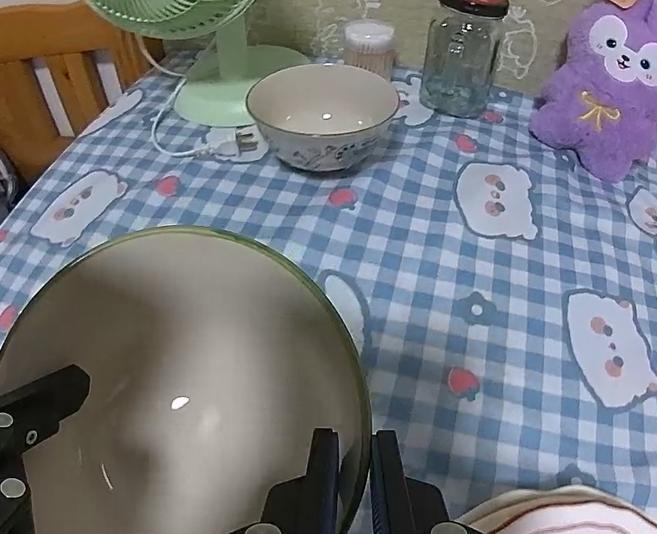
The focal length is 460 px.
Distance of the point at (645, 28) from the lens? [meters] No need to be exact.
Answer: 0.35 m, roughly.
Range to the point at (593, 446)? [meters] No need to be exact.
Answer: I'd estimate 0.26 m.
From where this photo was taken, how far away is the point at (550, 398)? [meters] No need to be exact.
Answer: It's 0.28 m away.
